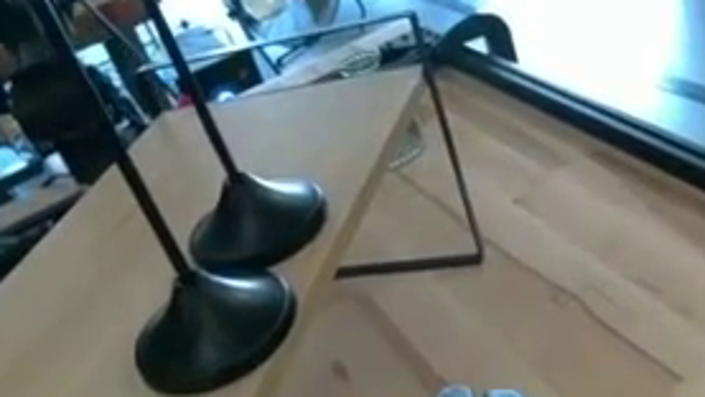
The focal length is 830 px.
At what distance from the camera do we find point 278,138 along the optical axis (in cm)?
49.2

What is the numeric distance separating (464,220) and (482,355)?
157 mm

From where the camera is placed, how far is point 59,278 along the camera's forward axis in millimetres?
432

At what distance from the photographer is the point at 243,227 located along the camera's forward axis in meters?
0.381

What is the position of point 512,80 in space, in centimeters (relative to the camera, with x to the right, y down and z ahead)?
(15.1, -10.9, 78.5)

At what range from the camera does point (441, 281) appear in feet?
1.878

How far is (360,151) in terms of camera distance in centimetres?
44.1

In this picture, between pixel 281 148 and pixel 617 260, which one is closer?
pixel 281 148

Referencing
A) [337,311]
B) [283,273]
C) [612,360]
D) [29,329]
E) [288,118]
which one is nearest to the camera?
[283,273]

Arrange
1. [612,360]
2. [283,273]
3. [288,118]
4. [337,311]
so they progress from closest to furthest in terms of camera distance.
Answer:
[283,273], [612,360], [288,118], [337,311]

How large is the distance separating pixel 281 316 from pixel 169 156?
0.230m

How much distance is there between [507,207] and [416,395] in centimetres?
19.5

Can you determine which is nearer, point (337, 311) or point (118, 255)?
point (118, 255)

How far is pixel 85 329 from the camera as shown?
1.249 feet

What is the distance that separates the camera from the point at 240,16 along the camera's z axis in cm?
350.2

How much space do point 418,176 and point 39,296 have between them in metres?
0.364

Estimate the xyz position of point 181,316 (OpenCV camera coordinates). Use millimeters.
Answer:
(-66, 46, 325)

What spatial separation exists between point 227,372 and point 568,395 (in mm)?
216

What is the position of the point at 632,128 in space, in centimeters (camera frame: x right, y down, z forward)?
(21.6, -5.3, 63.5)

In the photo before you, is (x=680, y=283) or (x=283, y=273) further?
(x=680, y=283)

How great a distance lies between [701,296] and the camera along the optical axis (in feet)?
1.546

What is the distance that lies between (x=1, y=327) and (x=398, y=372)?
225 millimetres

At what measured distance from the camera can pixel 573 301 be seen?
506 mm
